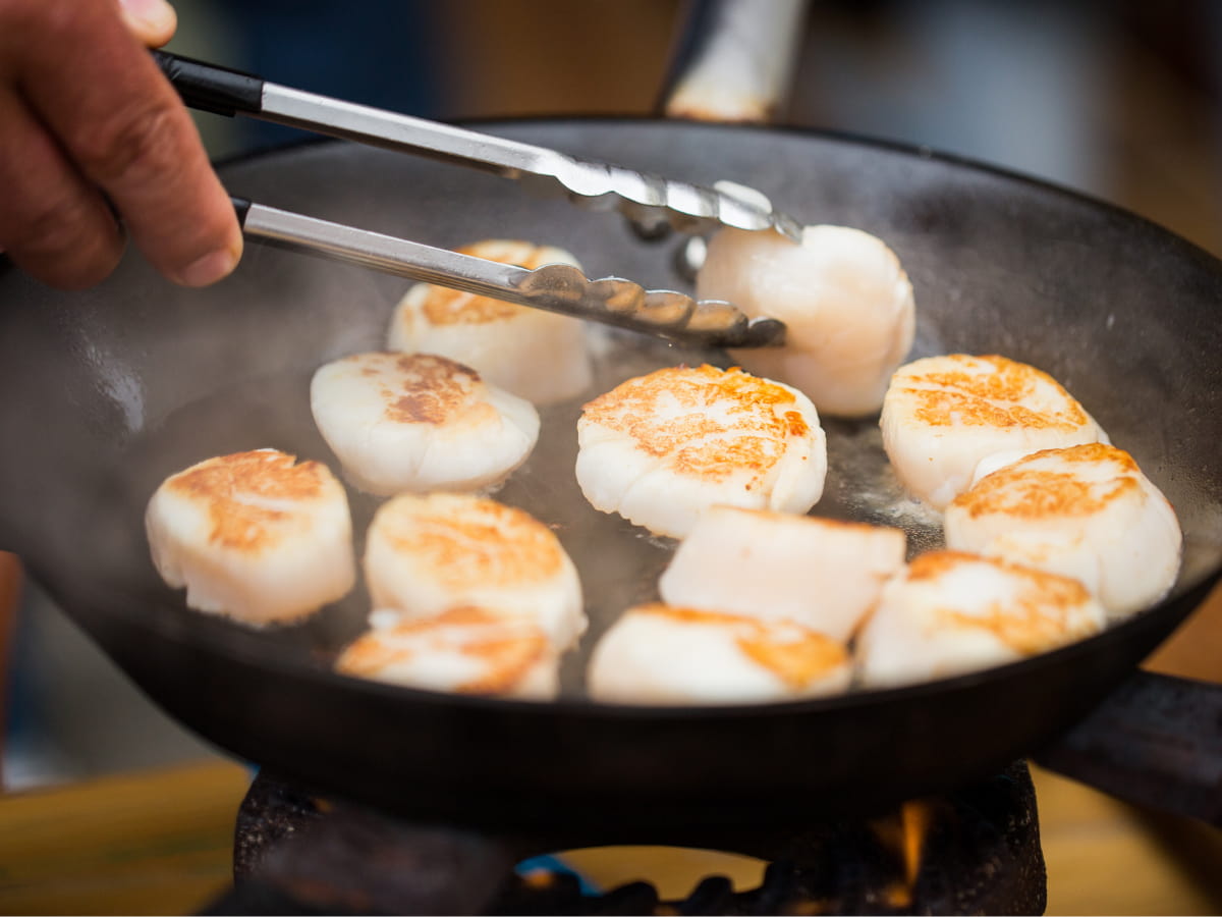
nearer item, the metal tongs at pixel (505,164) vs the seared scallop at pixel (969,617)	the seared scallop
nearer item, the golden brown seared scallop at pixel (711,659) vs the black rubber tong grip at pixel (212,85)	the golden brown seared scallop
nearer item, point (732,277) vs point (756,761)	point (756,761)
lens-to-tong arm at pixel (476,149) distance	14.1 in
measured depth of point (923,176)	17.4 in
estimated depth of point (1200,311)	15.1 in
